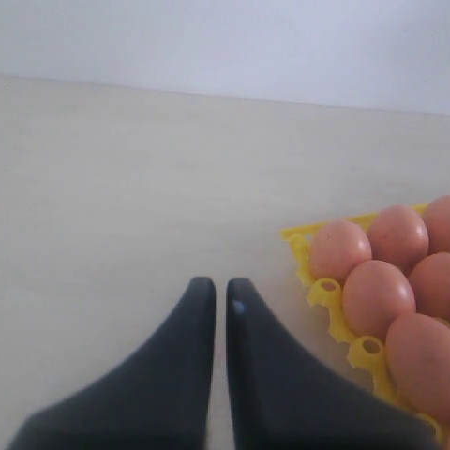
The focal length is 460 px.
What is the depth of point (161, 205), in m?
0.441
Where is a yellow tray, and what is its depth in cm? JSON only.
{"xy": [367, 351], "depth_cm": 26.9}
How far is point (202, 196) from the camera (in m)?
0.457
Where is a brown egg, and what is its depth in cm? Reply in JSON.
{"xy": [377, 294], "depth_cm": 27.3}
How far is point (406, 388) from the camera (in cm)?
24.3
